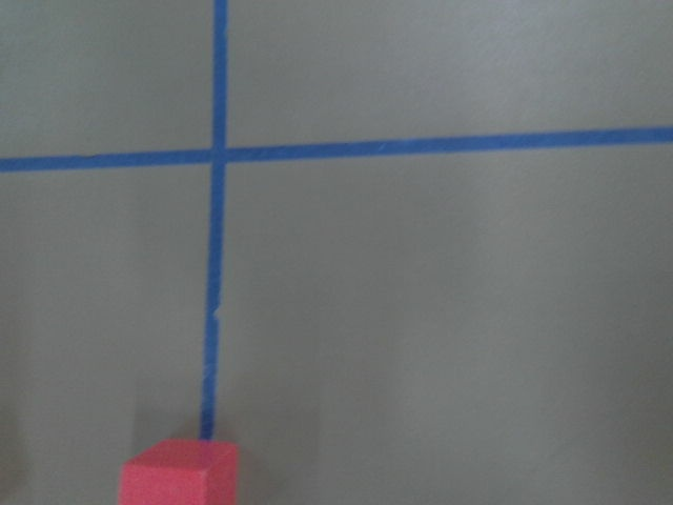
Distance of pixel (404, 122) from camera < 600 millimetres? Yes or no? yes
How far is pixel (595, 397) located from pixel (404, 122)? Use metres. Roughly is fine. roughly 0.20 metres
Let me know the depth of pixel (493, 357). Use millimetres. roughly 297 millimetres
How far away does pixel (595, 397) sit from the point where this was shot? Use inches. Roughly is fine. roughly 11 inches
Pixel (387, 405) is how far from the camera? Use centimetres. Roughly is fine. roughly 30 centimetres
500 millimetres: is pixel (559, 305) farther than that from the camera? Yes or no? no
